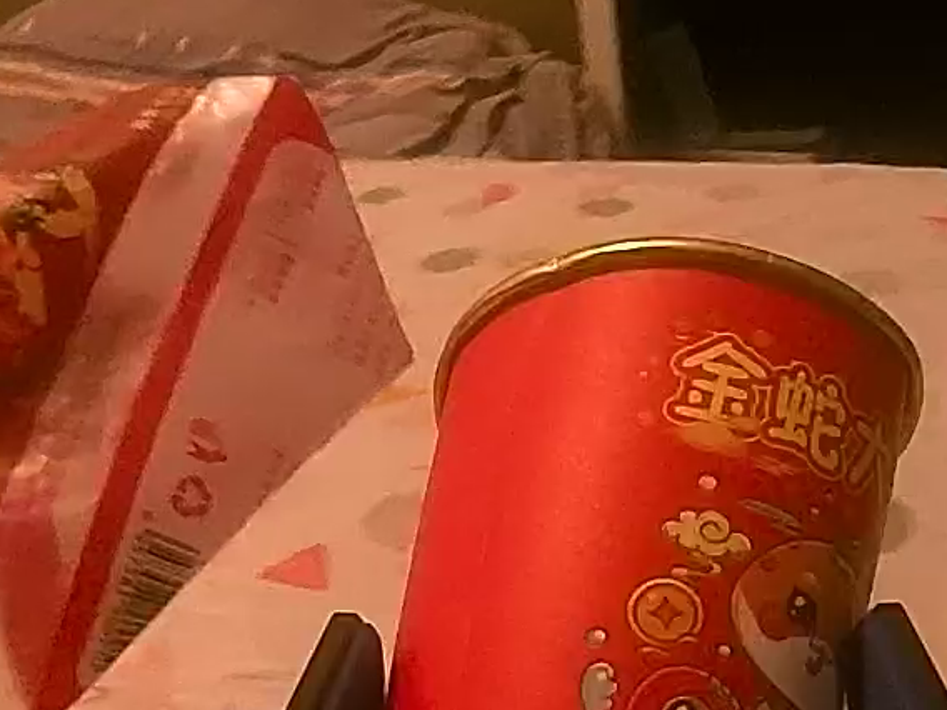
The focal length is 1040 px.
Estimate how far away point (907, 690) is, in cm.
9.7
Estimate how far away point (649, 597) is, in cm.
10.3
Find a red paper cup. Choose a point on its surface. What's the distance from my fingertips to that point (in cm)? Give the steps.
Where the fingertips would meet: at (622, 670), depth ≈ 12.9 cm
Red paper cup: at (671, 435), depth ≈ 11.4 cm
Forward = object depth - fingertip depth = 11.4 - 12.9 = -1.5 cm
Right of the fingertips ≈ 0.5 cm
Down from the fingertips ≈ -3.1 cm
Straight-line distance = √(forward² + right² + down²) = √((-1.5)² + 0.5² + (-3.1)²) = 3.5 cm
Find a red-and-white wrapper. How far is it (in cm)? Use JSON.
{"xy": [79, 369], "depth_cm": 17.2}
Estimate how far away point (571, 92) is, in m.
1.456
